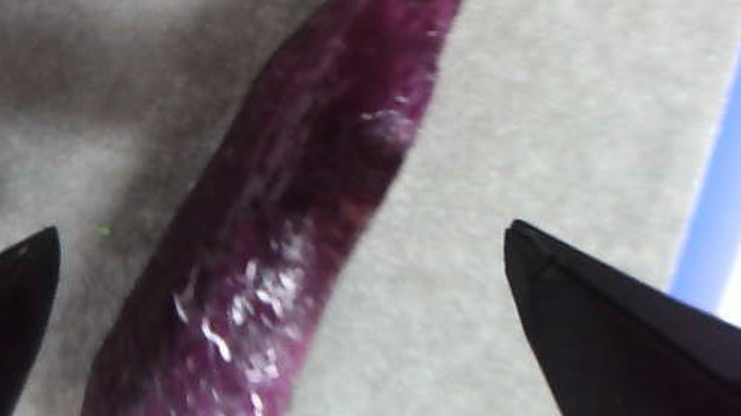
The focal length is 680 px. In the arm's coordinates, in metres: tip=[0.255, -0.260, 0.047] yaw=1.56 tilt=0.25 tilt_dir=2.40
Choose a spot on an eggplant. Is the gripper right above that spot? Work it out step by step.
Eggplant: at (195, 368)
Going straight down, the gripper lands at: (284, 246)
Gap right in the image ≈ -0.018 m
Gap up in the image ≈ -0.020 m
Image right, in the arm's axes = (cos(yaw), sin(yaw)) = (cos(1.56), sin(1.56)) = (0.011, 1.000)
Image up, in the arm's axes = (-sin(yaw), cos(yaw)) = (-1.000, 0.011)
Move = gap right · image right + gap up · image up = -0.018 · (0.011, 1.000) + (-0.020) · (-1.000, 0.011) = (0.020, -0.018) m
New position = tip + move = (0.255, -0.260) + (0.020, -0.018) = (0.275, -0.278) m
Distance to move = √(0.020² + (-0.018)²) = 0.027 m
Lined up (within 0.02 m)? 0.027 ≥ 0.02, so no
